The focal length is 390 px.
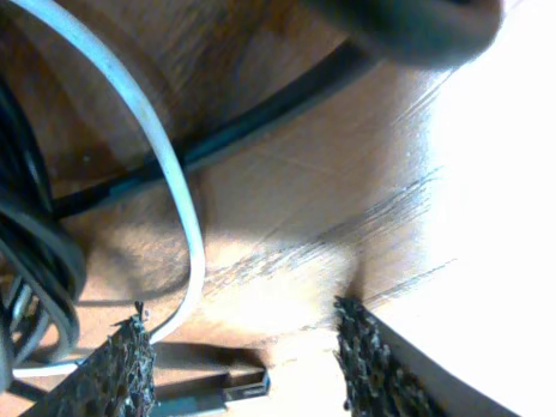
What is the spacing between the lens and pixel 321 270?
0.086m

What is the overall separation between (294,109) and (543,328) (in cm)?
7.7

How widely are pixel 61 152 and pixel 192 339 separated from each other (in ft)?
0.211

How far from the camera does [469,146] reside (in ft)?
0.211

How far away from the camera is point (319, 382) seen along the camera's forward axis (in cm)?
11.8

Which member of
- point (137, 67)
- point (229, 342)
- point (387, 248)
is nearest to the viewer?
point (137, 67)

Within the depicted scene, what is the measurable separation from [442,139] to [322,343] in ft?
0.207

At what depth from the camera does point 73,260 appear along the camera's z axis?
0.256 feet

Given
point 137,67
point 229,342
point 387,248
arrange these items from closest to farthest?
point 137,67, point 387,248, point 229,342

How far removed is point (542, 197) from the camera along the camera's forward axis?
0.229ft

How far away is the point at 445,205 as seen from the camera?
2.84 inches

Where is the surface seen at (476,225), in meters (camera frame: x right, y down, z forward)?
(0.036, 0.003, 0.075)

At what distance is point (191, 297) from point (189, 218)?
0.087 feet

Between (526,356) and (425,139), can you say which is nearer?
(425,139)

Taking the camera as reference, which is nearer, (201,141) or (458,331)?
(201,141)

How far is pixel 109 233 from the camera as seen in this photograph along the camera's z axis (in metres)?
0.084

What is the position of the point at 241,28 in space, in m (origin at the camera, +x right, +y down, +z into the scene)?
(-0.005, -0.026, 0.055)

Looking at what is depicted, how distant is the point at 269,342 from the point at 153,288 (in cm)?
3.5

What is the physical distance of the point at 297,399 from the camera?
0.127 meters

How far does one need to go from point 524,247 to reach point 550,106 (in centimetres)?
2.9

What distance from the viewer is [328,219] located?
0.250 ft

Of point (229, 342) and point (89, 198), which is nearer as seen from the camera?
point (89, 198)

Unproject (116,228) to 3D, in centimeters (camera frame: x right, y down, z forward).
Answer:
(-3.6, 0.4, 8.2)
